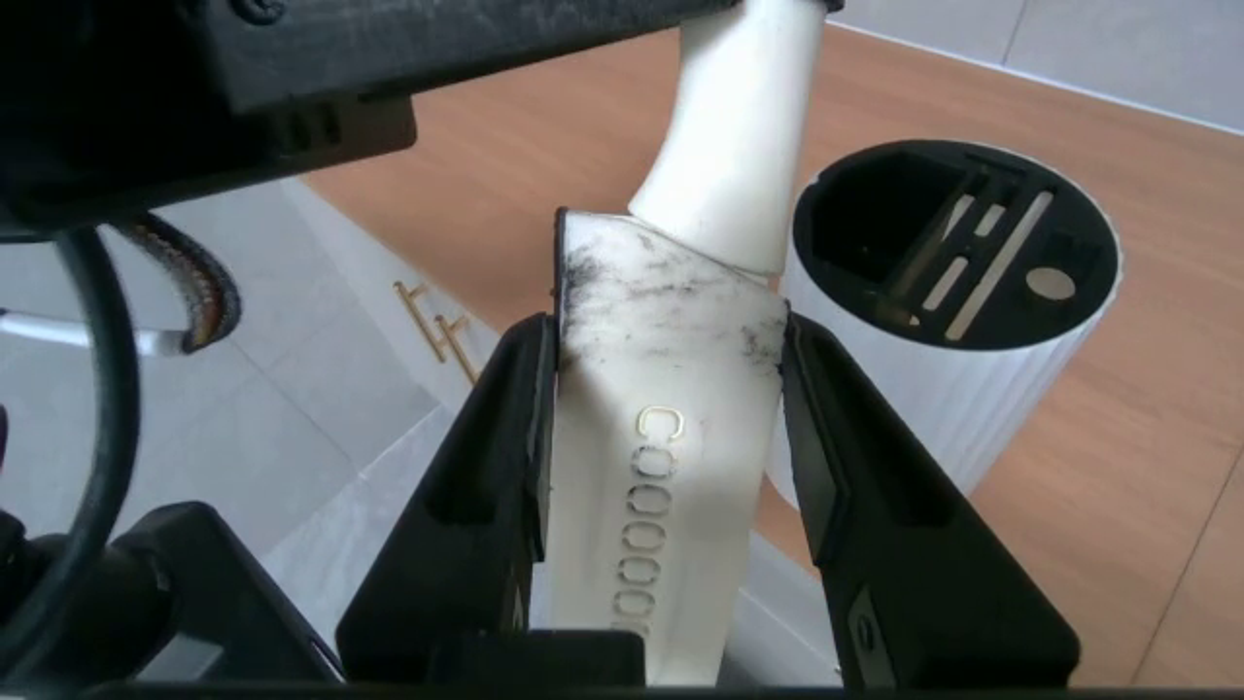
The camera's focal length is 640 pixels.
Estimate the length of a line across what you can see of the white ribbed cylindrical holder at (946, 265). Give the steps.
Real span ≈ 14.5 cm
Endpoints: (843, 162), (1056, 375)
Span in pixels = √((1056 - 843)² + (375 - 162)²) = 301 px
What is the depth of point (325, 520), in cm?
136.1
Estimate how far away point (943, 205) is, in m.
0.316
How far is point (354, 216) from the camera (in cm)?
73.8
